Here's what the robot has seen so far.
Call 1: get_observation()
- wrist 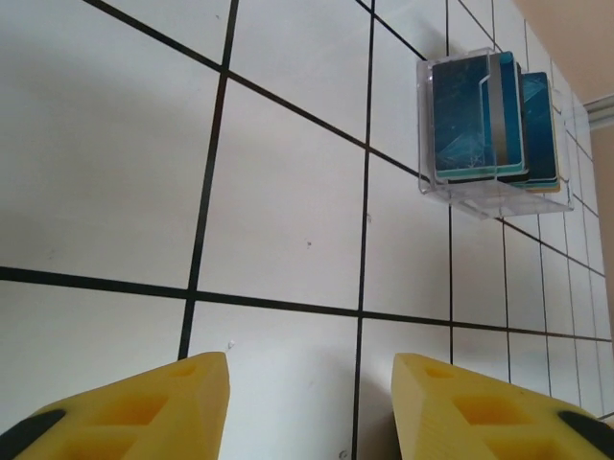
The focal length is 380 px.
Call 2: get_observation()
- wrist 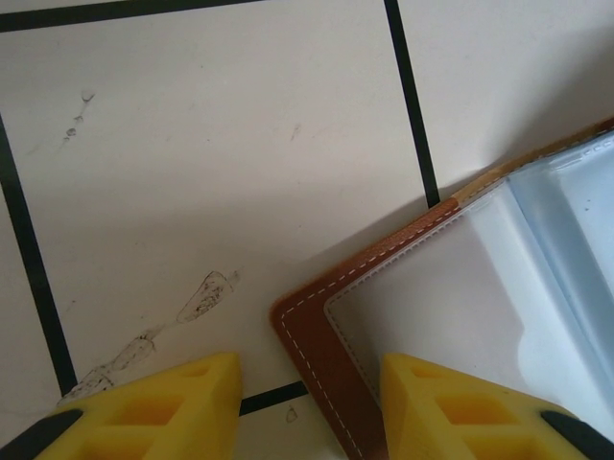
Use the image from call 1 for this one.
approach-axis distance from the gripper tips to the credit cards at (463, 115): 0.207 m
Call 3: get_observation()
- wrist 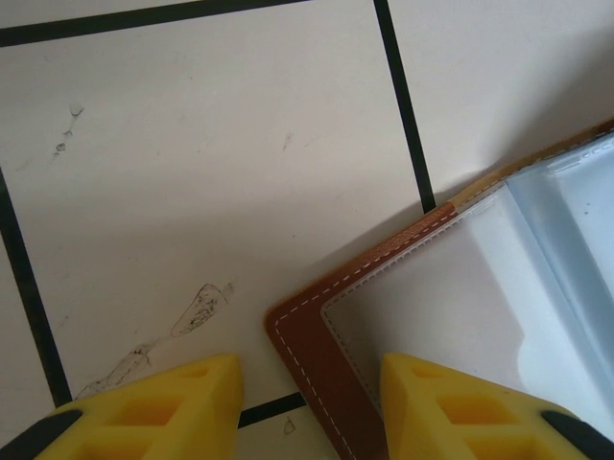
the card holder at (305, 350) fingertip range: 0.005 m
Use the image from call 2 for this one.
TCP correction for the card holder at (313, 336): Right 0.001 m, up 0.005 m
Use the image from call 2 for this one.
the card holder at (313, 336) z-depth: 0.097 m
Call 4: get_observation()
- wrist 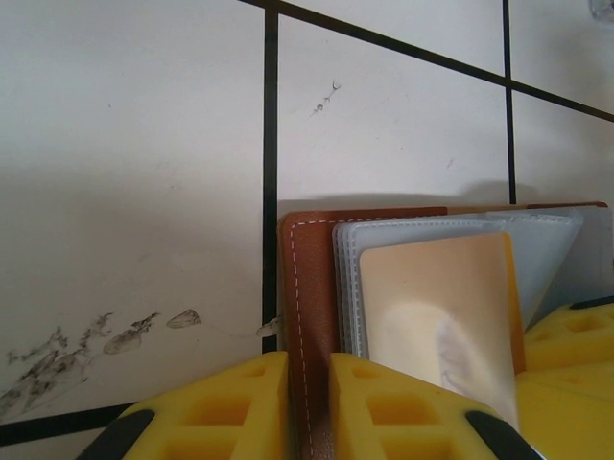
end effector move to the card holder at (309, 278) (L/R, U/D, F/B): Left 0.000 m, up 0.020 m, forward 0.011 m
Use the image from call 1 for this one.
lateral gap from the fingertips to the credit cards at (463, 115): Right 0.109 m
